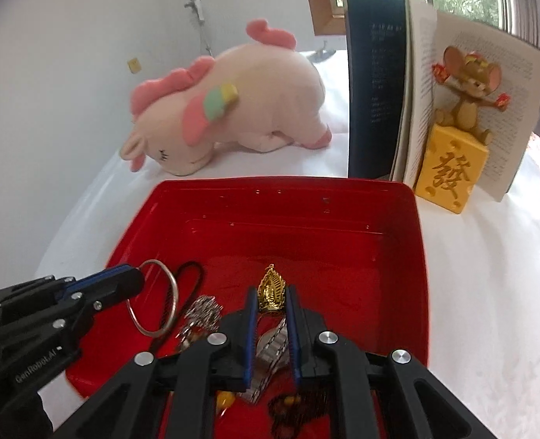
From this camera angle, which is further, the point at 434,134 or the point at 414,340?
the point at 434,134

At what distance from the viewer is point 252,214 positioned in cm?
24.5

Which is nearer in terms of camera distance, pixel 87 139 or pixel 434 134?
pixel 434 134

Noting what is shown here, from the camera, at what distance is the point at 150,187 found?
36.3 cm

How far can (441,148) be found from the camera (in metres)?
0.185

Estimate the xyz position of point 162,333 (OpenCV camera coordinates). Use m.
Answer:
(-0.101, 0.105, 0.189)

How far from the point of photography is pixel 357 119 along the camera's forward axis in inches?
7.65

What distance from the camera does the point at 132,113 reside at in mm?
279

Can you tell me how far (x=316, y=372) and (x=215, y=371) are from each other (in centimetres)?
3.3

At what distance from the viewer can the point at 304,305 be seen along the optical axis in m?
0.190

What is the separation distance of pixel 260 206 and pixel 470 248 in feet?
0.729

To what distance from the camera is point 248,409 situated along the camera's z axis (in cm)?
14.1

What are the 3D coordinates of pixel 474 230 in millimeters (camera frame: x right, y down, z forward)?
(220, 9, 188)

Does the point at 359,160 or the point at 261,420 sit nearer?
the point at 261,420

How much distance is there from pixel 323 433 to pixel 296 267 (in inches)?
5.78

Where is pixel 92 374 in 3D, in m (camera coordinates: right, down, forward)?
(-0.167, 0.142, 0.141)

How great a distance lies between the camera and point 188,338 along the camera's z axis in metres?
0.183

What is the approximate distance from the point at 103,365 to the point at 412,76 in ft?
1.192

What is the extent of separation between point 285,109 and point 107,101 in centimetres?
122.9

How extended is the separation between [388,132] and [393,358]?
21.4 centimetres

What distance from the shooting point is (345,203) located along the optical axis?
0.199m

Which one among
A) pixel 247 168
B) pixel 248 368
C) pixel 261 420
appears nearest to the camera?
pixel 248 368

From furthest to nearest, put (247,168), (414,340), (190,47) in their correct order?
(190,47)
(247,168)
(414,340)
